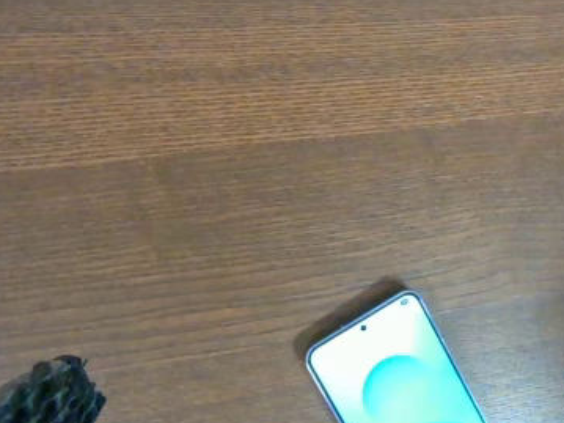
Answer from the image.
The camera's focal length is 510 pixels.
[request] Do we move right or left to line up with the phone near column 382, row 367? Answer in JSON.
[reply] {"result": "right"}
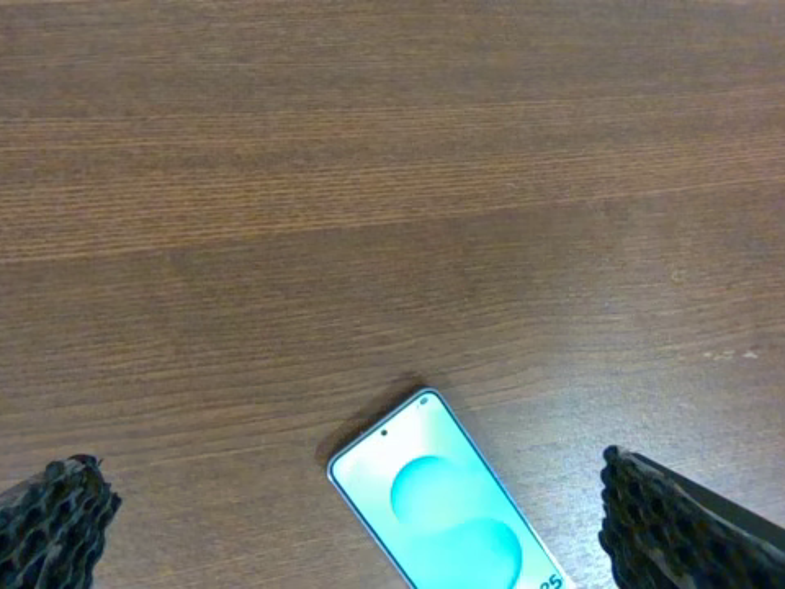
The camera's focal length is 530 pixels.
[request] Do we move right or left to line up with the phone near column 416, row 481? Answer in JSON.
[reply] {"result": "right"}
